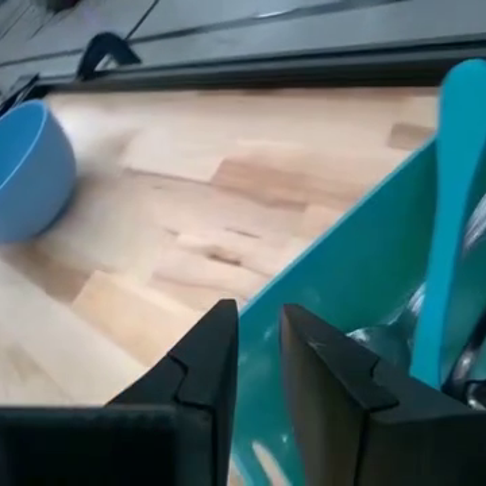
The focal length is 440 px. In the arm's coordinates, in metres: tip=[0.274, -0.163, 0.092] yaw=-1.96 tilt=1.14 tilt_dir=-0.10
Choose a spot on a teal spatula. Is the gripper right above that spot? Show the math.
Teal spatula: pixel (469, 88)
Where the gripper would land: (379, 431)
Error right in the image ≈ 0.074 m
Error up in the image ≈ 0.089 m
Image right, in the arm's axes = (cos(yaw), sin(yaw)) = (cos(-1.96), sin(-1.96)) = (-0.379, -0.925)
Image up, in the arm's axes = (-sin(yaw), cos(yaw)) = (0.925, -0.379)
Move = error right × image right + error up × image up = 0.074 × (-0.379, -0.925) + 0.089 × (0.925, -0.379) = (0.054, -0.102) m
Goal = tip + move = (0.274, -0.163) + (0.054, -0.102) = (0.328, -0.265) m
Distance to move = √(0.054² + (-0.102)²) = 0.115 m
Lined up (within 0.02 m)? 0.115 ≥ 0.02, so no
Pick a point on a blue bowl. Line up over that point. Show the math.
Blue bowl: pixel (4, 193)
Where the gripper would land: (379, 431)
Error right in the image ≈ -0.228 m
Error up in the image ≈ 0.195 m
Image right, in the arm's axes = (cos(yaw), sin(yaw)) = (cos(-1.96), sin(-1.96)) = (-0.379, -0.925)
Image up, in the arm's axes = (-sin(yaw), cos(yaw)) = (0.925, -0.379)
Move = error right × image right + error up × image up = -0.228 × (-0.379, -0.925) + 0.195 × (0.925, -0.379) = (0.267, 0.137) m
Goal = tip + move = (0.274, -0.163) + (0.267, 0.137) = (0.541, -0.026) m
Distance to move = √(0.267² + 0.137²) = 0.300 m
Already lined up (within 0.02 m)? 0.300 ≥ 0.02, so no
